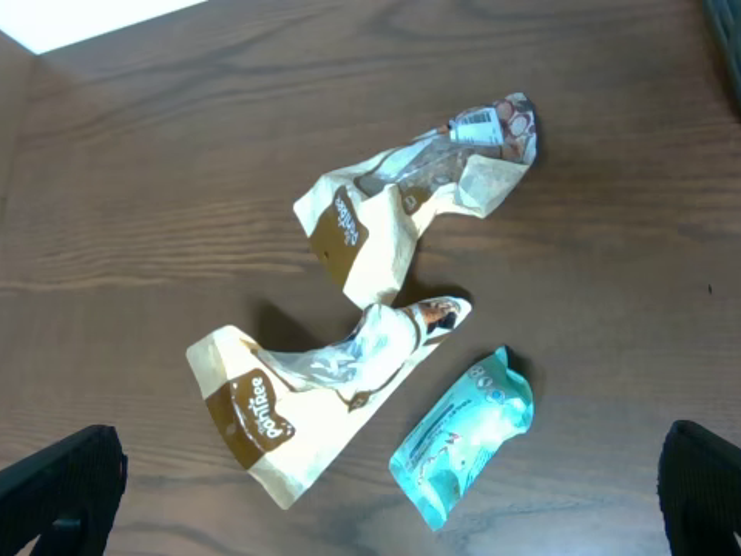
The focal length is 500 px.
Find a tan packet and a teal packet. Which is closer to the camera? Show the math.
Tan packet: at (368, 209), depth ≈ 38.8 cm
Teal packet: at (482, 414), depth ≈ 33.0 cm
Comparison: 33.0 < 38.8
Answer: teal packet
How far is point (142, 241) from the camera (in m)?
0.547
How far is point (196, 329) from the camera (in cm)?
49.3
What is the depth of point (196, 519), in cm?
44.5
